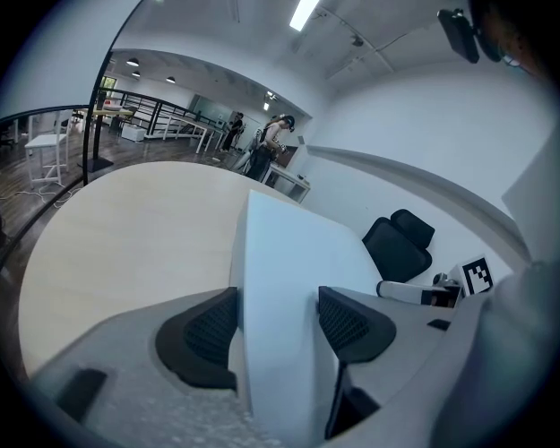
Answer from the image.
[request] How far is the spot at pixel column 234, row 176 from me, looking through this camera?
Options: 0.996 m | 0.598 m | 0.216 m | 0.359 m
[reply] 0.598 m
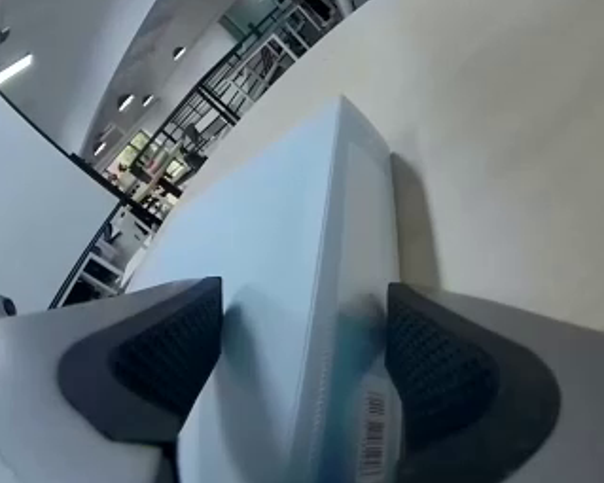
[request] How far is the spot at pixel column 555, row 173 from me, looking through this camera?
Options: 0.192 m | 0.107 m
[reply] 0.107 m
